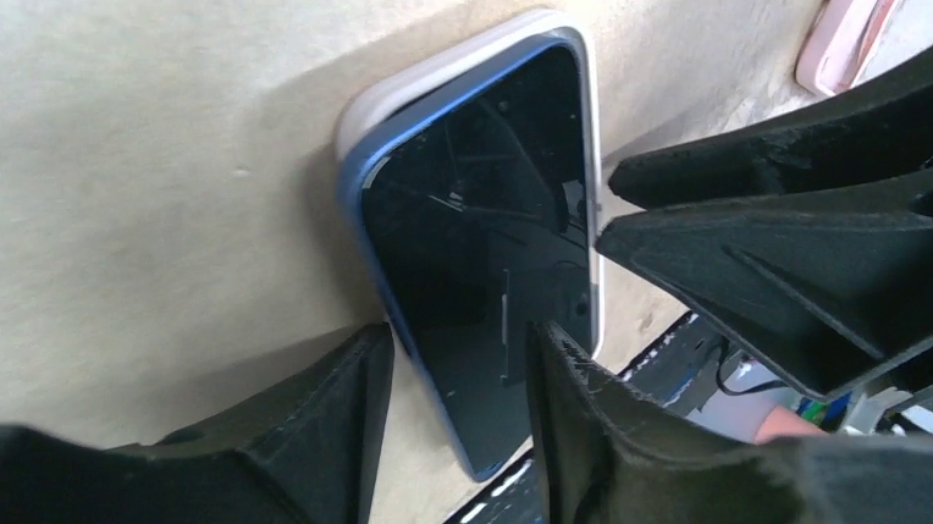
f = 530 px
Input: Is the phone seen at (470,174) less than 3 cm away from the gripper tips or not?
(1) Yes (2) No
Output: (2) No
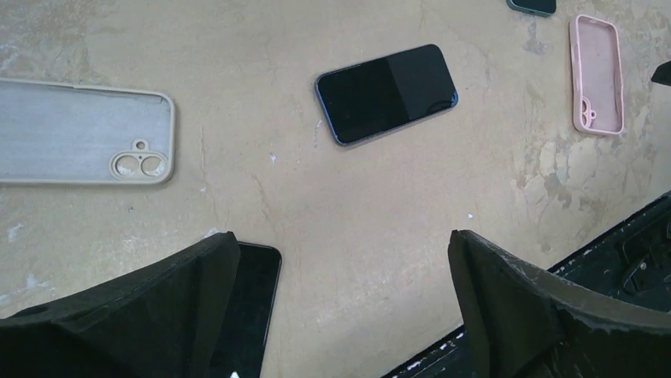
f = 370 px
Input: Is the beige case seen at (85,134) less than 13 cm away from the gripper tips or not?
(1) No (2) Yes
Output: (1) No
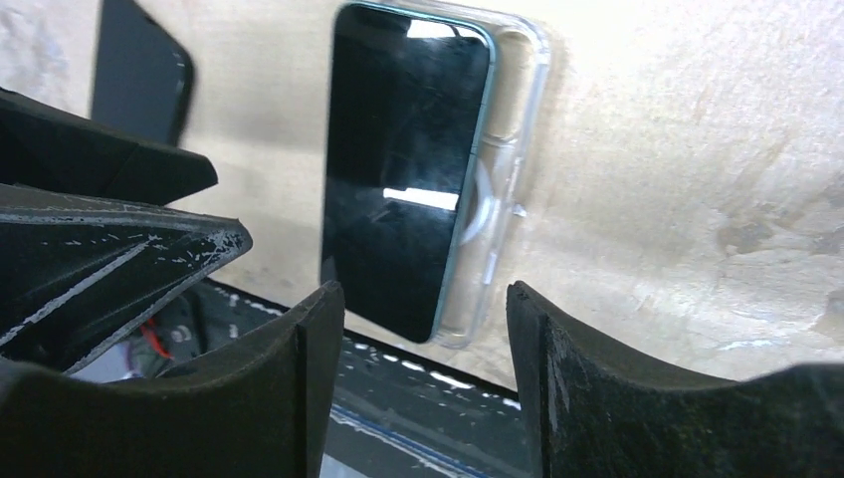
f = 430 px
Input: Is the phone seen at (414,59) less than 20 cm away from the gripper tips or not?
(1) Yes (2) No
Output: (1) Yes
